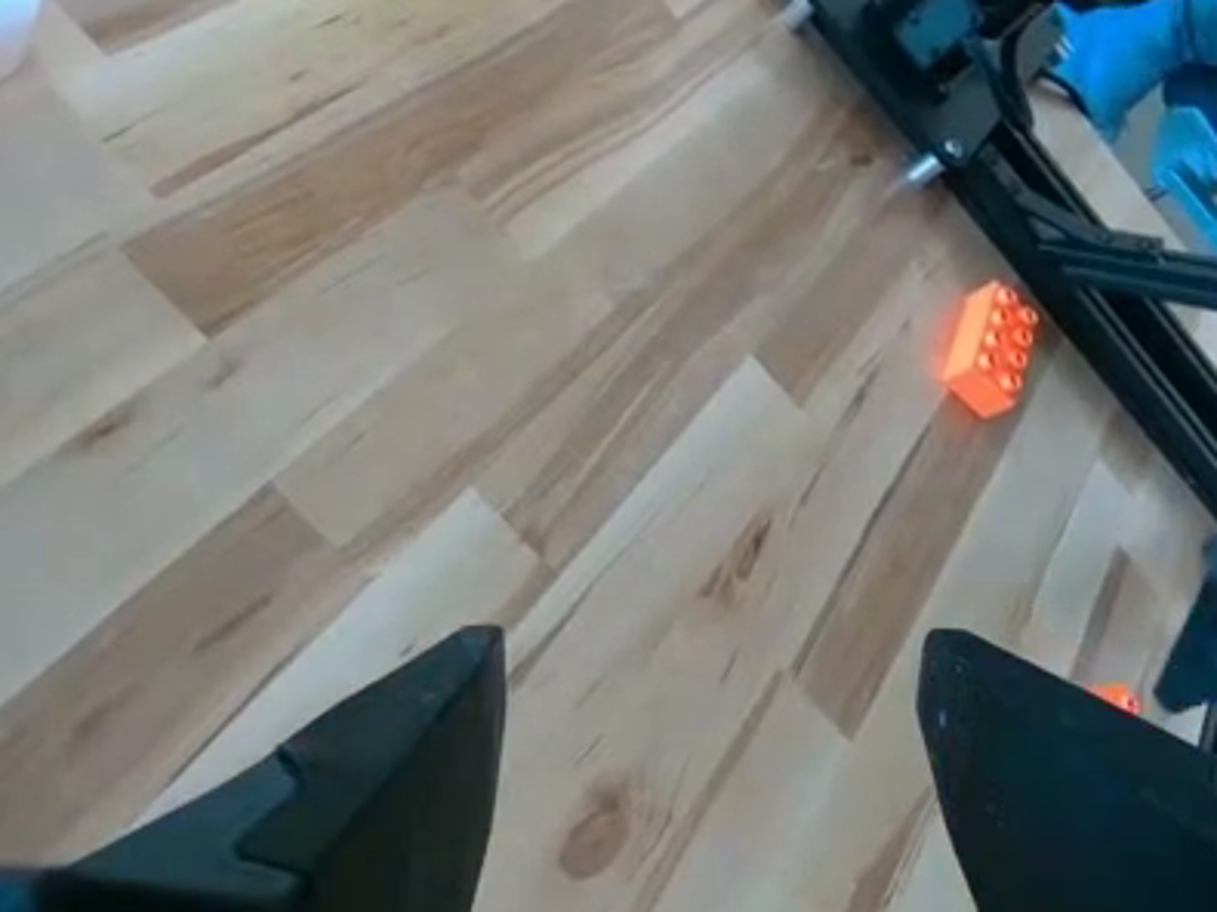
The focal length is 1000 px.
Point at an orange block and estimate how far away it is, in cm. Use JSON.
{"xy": [993, 343], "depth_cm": 48.4}
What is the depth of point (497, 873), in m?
0.30
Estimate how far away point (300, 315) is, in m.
0.32
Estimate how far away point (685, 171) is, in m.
0.44
